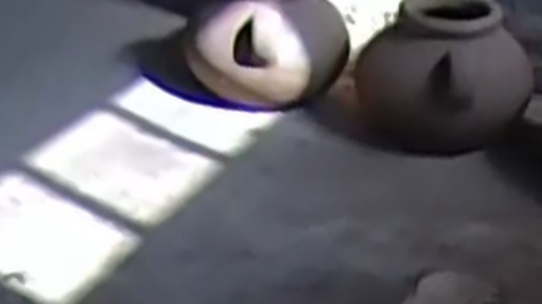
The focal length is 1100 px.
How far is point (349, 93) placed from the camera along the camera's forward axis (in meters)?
1.70

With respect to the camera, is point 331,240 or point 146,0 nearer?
point 331,240

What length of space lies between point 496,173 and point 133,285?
56.7 cm

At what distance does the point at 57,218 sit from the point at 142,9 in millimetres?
584

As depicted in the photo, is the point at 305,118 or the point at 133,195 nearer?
the point at 133,195

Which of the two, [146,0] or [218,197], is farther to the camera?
[146,0]

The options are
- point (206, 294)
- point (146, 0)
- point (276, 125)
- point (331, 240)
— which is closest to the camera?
point (206, 294)

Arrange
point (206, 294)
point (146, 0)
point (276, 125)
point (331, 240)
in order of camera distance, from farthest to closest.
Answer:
1. point (146, 0)
2. point (276, 125)
3. point (331, 240)
4. point (206, 294)

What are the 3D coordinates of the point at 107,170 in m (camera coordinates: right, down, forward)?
(-0.228, 0.027, 1.557)

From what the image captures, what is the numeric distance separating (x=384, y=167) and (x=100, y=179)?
0.40 metres

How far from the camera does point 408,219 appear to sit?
1.48 metres

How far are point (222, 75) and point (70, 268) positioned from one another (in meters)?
0.44

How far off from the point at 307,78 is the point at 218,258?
433mm

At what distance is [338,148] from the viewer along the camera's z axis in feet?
5.30

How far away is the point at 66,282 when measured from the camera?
4.353 ft

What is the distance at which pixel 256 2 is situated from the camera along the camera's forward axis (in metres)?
1.60

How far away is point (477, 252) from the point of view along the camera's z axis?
143.9 centimetres

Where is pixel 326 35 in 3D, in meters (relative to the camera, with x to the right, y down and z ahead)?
(0.085, -0.176, 1.663)

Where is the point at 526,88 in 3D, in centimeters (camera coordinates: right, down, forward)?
(39.1, -9.7, 166.1)

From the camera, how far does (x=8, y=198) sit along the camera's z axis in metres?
1.48

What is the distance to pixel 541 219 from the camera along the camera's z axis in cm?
145.9

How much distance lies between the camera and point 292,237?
1.41 m

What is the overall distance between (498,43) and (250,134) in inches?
15.38
